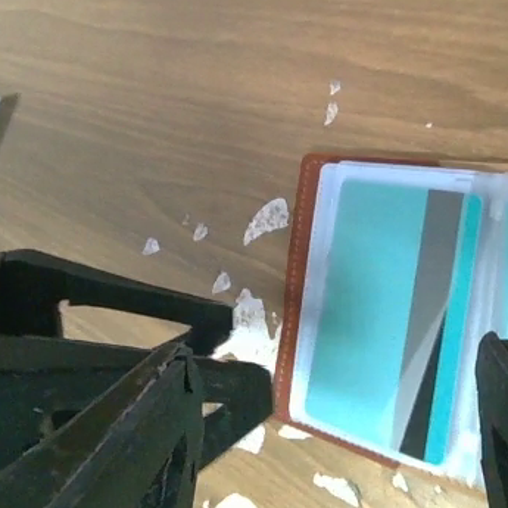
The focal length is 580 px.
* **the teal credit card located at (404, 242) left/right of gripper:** right
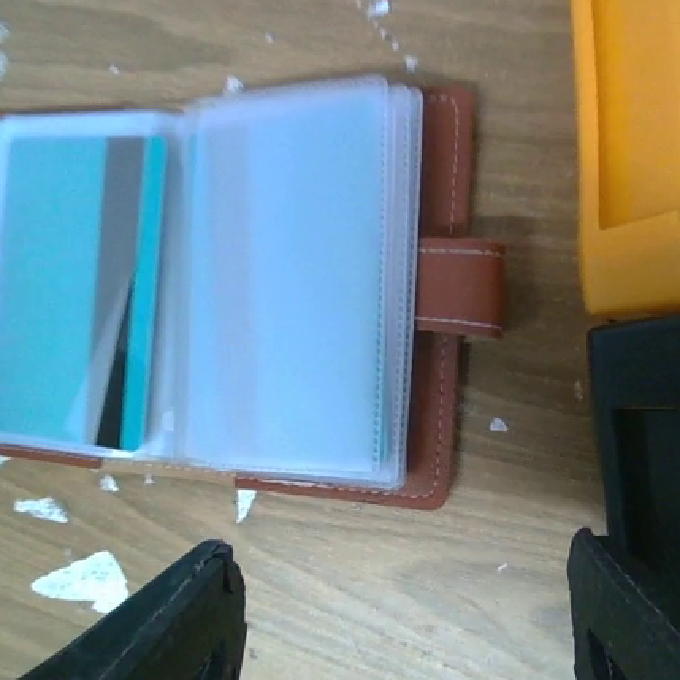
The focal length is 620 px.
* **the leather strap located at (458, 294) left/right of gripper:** right
